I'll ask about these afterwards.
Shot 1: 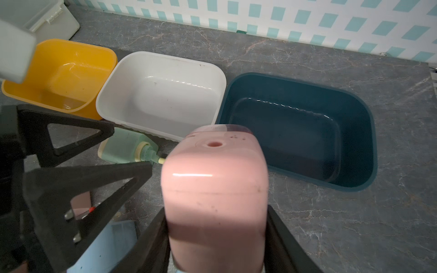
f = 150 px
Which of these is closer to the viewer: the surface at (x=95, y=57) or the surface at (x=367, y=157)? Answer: the surface at (x=367, y=157)
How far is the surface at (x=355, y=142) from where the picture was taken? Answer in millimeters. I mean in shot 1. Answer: 267 millimeters
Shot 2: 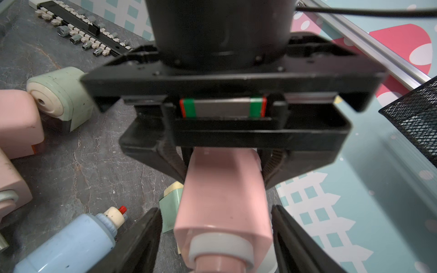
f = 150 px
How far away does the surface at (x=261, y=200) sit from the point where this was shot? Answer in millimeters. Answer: 85 millimeters
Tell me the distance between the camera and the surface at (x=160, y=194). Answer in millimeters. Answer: 304 millimeters
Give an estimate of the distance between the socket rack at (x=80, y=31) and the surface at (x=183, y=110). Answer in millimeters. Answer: 513 millimeters
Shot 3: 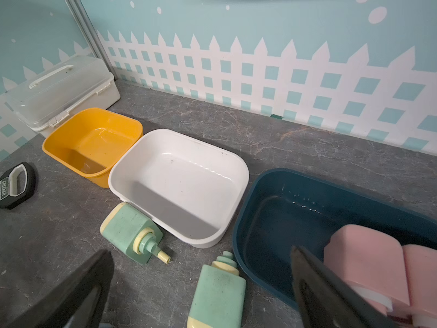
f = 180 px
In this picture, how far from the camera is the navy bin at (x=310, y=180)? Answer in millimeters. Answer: 302 millimeters
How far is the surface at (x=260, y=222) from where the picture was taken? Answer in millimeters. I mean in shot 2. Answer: 78 millimeters
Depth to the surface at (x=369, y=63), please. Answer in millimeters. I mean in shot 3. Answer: 367 millimeters
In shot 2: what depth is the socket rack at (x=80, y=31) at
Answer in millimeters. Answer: 382 millimeters
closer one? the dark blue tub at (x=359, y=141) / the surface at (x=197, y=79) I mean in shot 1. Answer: the dark blue tub at (x=359, y=141)
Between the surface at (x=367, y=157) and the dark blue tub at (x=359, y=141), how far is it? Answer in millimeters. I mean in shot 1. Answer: 35 millimeters
